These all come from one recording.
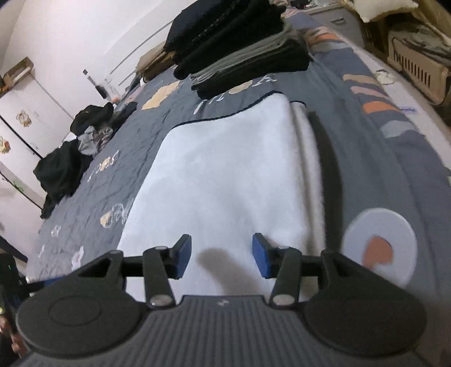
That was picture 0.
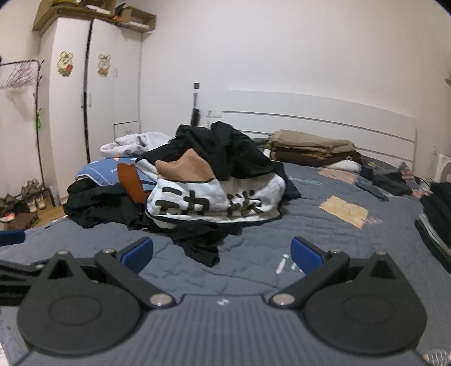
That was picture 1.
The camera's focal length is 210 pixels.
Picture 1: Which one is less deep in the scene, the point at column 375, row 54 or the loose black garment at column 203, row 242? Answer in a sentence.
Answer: From the camera's viewpoint, the closer of the point at column 375, row 54 and the loose black garment at column 203, row 242 is the loose black garment at column 203, row 242.
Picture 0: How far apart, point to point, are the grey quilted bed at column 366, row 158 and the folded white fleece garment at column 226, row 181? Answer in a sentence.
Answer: From the grey quilted bed at column 366, row 158 to the folded white fleece garment at column 226, row 181 it is 13 cm.
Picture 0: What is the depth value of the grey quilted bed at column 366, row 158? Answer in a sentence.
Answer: The grey quilted bed at column 366, row 158 sits 16 cm from the camera.
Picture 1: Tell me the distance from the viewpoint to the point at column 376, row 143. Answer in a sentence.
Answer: From the look of it, the point at column 376, row 143 is 132 cm from the camera.
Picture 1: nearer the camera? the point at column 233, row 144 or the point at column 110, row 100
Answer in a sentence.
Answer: Weighing the point at column 233, row 144 against the point at column 110, row 100 for camera distance, the nearer is the point at column 233, row 144.
